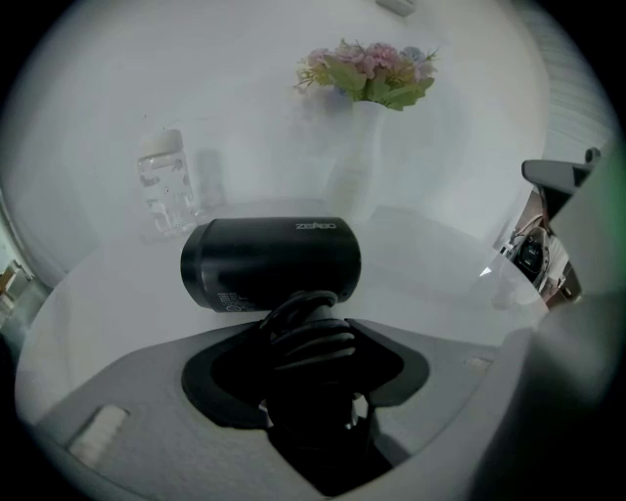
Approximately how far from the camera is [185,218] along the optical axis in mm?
180

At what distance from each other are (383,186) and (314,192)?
0.185 m

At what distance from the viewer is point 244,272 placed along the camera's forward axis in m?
0.095

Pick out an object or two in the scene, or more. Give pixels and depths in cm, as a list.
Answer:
- barrel [270,262]: 9.8 cm

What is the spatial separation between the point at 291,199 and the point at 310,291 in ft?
0.924

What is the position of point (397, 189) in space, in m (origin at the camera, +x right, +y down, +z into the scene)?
(0.233, -0.164, 0.357)

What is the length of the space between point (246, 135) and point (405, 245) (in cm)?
37.9

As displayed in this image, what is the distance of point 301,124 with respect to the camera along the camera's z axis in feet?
0.799

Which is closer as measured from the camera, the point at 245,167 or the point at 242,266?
the point at 242,266

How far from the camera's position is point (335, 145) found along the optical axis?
0.276m

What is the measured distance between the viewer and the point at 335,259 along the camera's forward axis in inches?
4.22

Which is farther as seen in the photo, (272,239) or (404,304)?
(404,304)

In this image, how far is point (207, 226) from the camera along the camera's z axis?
0.326 feet

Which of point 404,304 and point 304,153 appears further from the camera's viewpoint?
point 304,153

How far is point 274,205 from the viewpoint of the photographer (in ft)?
1.013

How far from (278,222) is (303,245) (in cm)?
2.7

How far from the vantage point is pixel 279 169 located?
0.962 feet

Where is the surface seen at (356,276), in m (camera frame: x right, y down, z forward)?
(0.034, 0.021, 0.111)
